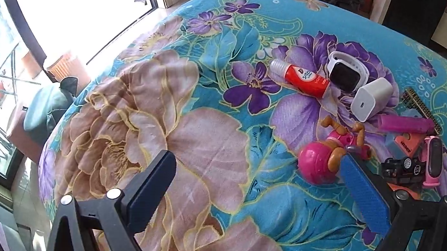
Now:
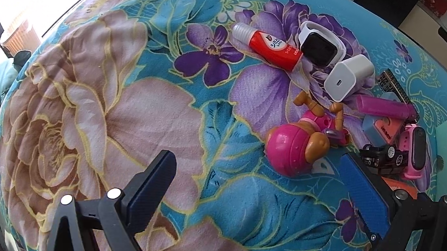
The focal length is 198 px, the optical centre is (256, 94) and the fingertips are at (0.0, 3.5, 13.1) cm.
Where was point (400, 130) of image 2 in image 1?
[421, 143]
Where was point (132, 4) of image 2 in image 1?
[181, 44]
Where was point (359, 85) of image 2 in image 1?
[382, 105]
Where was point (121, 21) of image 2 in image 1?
[174, 59]
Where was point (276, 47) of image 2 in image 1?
[307, 78]
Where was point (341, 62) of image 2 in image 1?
[363, 87]
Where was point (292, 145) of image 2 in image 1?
[317, 158]
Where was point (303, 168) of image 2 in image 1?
[327, 177]
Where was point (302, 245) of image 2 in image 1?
[326, 244]
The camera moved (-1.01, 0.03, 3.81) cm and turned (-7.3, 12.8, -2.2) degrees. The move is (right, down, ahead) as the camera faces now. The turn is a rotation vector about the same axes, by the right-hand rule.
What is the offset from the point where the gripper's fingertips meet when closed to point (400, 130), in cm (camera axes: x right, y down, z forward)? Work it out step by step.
Match in image 1: (421, 143)
Lens distortion: too large to triangulate
Depth by eye ~ 18.1 cm
Right of the camera ~ 16.5 cm
Down from the camera ~ 4.2 cm
From the fingertips = (right, down, depth) - fingertips = (16.5, 4.2, 18.1) - (0.0, 3.5, 13.1) = (16.5, 0.7, 5.0) cm
Is that point where the fingertips would close? no
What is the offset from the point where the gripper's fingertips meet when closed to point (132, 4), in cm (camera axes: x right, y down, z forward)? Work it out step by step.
Match in image 1: (181, 44)
Lens distortion: too large to triangulate
Depth by eye ~ 18.8 cm
Right of the camera ~ -15.2 cm
Down from the camera ~ -11.0 cm
From the fingertips = (right, down, depth) - fingertips = (-15.2, -11.0, 18.8) - (0.0, 3.5, 13.1) = (-15.2, -14.5, 5.7) cm
Is that point where the fingertips would close? no
